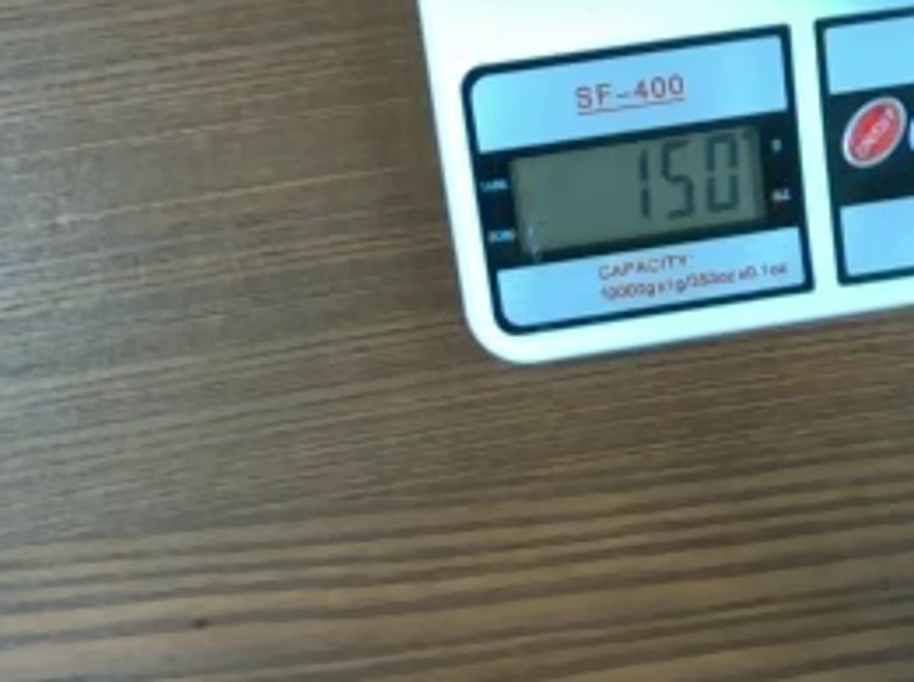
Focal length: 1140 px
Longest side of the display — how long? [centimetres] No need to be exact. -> 5 centimetres
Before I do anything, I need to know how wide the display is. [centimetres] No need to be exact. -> 2 centimetres
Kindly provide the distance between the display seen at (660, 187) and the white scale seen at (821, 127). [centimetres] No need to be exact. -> 4 centimetres
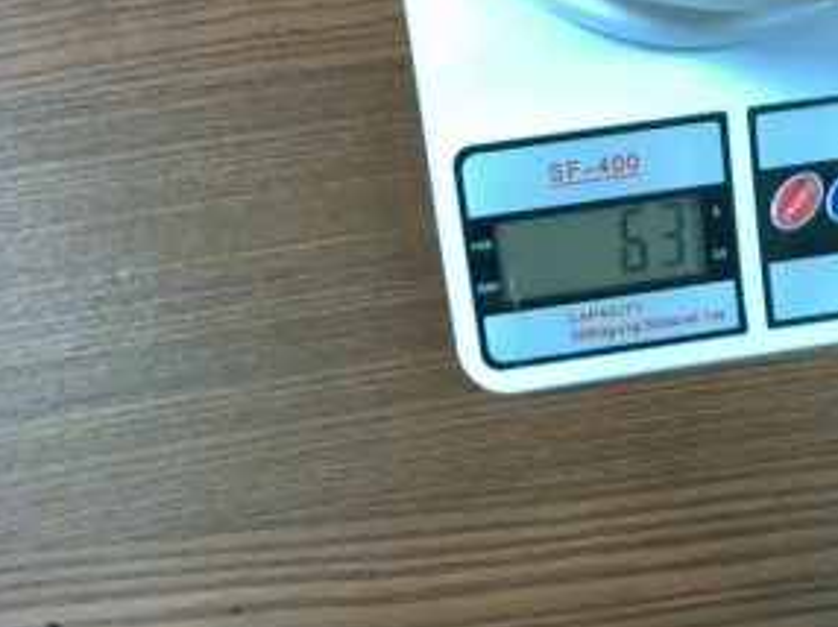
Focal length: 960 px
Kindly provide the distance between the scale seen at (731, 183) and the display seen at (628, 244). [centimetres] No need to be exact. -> 3 centimetres
